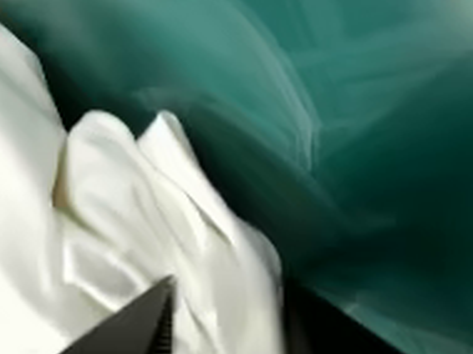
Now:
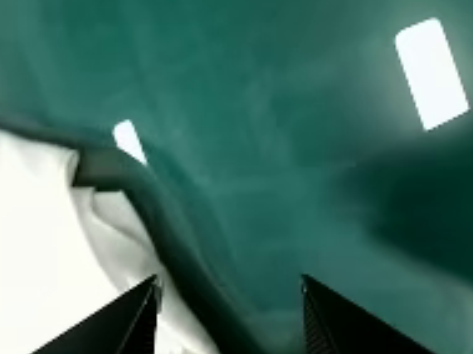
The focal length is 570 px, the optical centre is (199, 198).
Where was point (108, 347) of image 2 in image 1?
on the gripper
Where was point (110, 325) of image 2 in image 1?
on the gripper
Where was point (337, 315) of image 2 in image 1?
on the gripper
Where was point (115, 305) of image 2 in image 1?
on the gripper
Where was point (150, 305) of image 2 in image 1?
on the gripper
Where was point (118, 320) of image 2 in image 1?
on the gripper
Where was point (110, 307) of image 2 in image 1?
on the gripper
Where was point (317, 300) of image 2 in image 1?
on the gripper
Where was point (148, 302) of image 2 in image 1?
on the gripper
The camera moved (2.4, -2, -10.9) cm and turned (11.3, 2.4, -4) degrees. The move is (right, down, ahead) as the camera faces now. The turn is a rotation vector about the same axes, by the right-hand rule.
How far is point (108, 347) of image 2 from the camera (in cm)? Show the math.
Same point in image 1: it moves with the camera, so can't triangulate
Estimated depth ≈ 12.3 cm
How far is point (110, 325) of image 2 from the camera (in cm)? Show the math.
Same point in image 1: it moves with the camera, so can't triangulate
Estimated depth ≈ 13.3 cm
